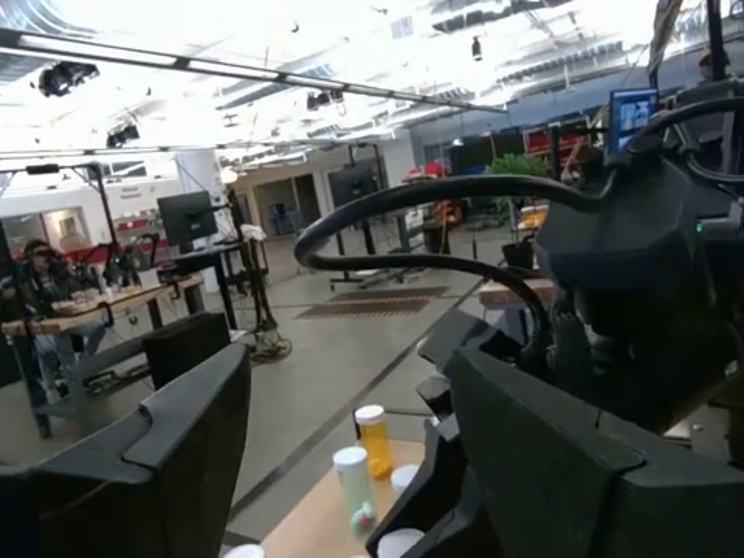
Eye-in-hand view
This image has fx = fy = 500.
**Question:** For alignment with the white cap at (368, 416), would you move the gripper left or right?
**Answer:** Right.

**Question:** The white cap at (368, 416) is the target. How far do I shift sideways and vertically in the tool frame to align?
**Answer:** Right 3.6 cm; down 20.9 cm.

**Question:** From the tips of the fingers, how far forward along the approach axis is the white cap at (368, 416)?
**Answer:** Roughly 28.5 cm.

